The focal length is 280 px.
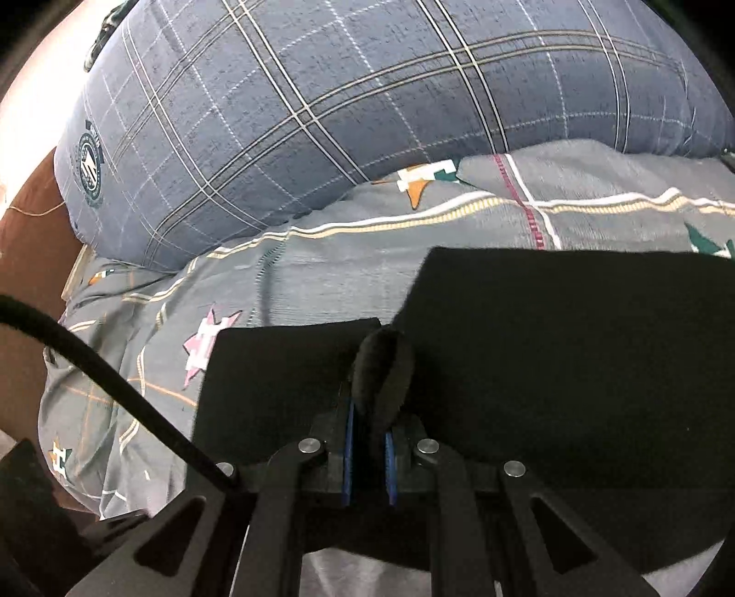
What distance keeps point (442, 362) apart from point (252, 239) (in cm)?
30.4

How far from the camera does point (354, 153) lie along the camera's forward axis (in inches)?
9.78

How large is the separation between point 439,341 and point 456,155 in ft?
0.69

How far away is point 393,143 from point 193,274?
310 millimetres

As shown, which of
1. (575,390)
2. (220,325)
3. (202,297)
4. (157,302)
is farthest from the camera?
(157,302)

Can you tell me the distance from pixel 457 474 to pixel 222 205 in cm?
36.9

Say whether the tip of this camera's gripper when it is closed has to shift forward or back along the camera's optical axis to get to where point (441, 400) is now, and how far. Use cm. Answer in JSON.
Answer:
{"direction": "back", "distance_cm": 2.1}

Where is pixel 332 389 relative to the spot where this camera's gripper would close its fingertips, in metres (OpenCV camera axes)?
(-0.016, -0.002, 0.001)

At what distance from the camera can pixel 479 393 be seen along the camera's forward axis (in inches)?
4.07

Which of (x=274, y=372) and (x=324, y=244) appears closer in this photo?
(x=274, y=372)

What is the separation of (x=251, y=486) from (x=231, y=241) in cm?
36.3

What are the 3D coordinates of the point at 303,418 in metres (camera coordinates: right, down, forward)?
(-0.028, 0.048, 0.125)

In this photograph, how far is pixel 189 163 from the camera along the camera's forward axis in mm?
262

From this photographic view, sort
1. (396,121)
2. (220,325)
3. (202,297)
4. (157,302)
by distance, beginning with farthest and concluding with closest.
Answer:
(157,302) → (202,297) → (220,325) → (396,121)

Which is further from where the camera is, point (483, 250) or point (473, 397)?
point (483, 250)

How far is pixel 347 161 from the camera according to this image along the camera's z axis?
257mm

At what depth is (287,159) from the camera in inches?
10.16

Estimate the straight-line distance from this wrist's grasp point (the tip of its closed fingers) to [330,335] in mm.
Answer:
35

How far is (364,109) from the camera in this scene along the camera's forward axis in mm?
209

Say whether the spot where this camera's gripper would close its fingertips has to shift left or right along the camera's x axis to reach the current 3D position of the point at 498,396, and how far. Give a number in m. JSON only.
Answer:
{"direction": "right", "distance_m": 0.052}

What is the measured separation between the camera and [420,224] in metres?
0.20

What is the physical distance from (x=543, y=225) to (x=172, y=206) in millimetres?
432

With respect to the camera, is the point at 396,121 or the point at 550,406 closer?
the point at 550,406

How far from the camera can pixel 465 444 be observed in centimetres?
9.6

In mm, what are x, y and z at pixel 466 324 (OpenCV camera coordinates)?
(45, 4, 118)

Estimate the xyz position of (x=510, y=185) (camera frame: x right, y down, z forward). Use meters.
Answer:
(0.114, -0.102, 0.182)

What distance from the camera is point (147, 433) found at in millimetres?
250
